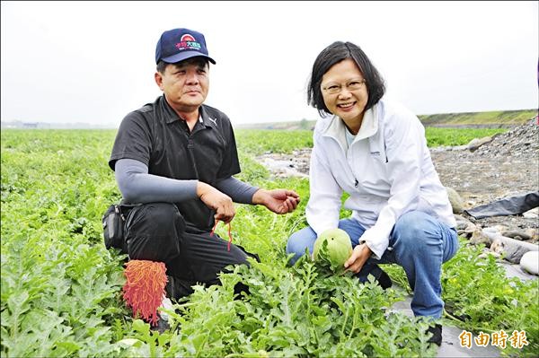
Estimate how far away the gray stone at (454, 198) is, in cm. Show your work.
Endpoints: (450, 187), (460, 213)
Actual size ≈ 34.0 cm
Size in the image = √((460 - 450)² + (213 - 187)²) = 28 px
Focal length ≈ 470 px
Depth = focal length × actual size / size in the image = 470 × 34.0 / 28 = 570.7 cm
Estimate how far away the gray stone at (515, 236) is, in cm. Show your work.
Endpoints: (502, 233), (531, 238)
Actual size ≈ 28.7 cm
Size in the image = √((531 - 502)² + (238 - 233)²) = 29 px
Depth = focal length × actual size / size in the image = 470 × 28.7 / 29 = 465.1 cm
